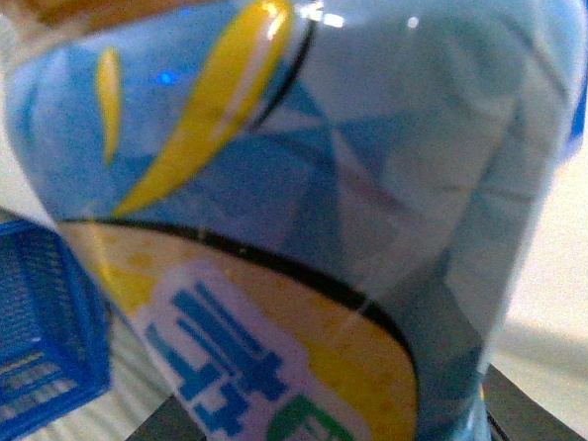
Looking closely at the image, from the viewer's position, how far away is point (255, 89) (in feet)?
0.25

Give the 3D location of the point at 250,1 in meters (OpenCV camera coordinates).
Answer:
(-0.010, -0.053, 0.096)

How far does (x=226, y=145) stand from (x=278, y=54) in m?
0.03

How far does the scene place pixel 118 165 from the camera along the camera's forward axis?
69 millimetres

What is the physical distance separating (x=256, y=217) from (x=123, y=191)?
23 millimetres

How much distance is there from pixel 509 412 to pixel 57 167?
0.311ft

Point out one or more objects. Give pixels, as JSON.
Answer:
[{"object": "blue mesh basket", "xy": [33, 329]}]

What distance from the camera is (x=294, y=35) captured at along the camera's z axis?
8.5cm

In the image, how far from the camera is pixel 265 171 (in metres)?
0.07

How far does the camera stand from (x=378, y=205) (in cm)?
8.3

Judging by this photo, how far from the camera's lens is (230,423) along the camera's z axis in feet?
0.21

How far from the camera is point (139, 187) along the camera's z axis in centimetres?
6.7

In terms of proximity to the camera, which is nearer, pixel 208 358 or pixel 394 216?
pixel 208 358

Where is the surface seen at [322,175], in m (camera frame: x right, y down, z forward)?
(0.005, -0.008, 0.071)

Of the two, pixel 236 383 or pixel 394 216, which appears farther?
pixel 394 216

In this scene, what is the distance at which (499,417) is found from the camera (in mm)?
68
